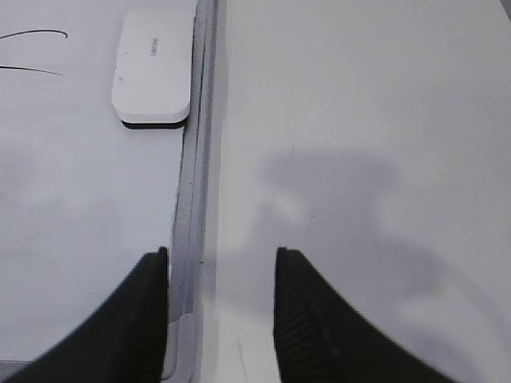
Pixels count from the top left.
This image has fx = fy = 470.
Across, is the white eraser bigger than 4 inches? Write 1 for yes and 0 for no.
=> 0
